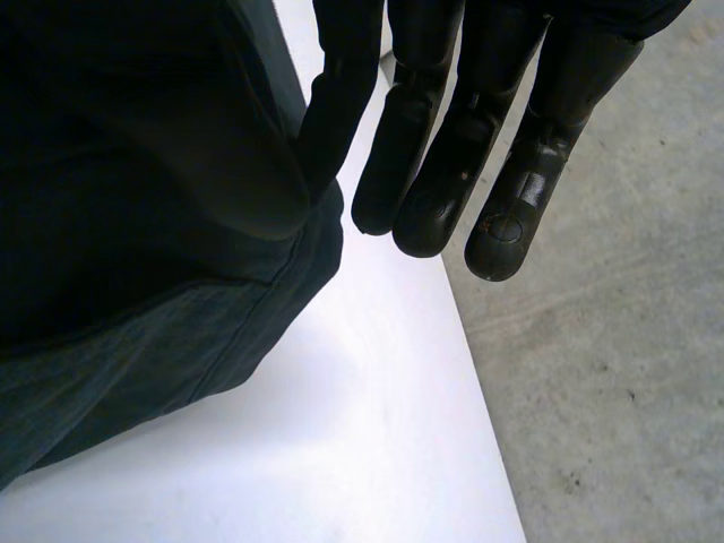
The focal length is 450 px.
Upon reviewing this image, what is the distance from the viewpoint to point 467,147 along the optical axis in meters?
0.128

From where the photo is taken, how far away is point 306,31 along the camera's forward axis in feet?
1.941

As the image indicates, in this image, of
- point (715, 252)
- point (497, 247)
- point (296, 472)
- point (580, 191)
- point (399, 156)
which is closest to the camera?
point (497, 247)

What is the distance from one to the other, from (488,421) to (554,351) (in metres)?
0.124

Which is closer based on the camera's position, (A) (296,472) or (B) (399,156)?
(B) (399,156)

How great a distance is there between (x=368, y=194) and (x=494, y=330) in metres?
0.521

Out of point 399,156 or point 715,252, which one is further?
point 715,252

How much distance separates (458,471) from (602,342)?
24.0 centimetres

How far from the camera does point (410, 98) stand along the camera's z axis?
133 millimetres

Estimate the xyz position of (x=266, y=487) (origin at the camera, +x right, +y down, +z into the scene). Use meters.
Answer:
(-0.051, 0.123, 0.249)

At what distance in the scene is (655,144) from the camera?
554mm

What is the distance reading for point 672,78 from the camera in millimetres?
562

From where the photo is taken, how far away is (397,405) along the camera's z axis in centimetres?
40.0

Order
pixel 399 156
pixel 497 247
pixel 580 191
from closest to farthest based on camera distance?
pixel 497 247
pixel 399 156
pixel 580 191

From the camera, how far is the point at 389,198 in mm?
138

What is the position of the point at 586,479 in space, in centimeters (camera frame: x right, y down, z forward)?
(26.1, 24.2, 50.5)

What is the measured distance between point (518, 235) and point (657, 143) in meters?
0.572

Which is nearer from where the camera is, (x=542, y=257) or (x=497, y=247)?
(x=497, y=247)

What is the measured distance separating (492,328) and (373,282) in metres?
0.239

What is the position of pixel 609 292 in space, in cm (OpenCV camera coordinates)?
(30.7, 3.0, 54.2)

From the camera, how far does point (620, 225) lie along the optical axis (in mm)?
554

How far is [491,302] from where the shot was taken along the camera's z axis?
0.627 metres

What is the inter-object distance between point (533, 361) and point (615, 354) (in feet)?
0.313
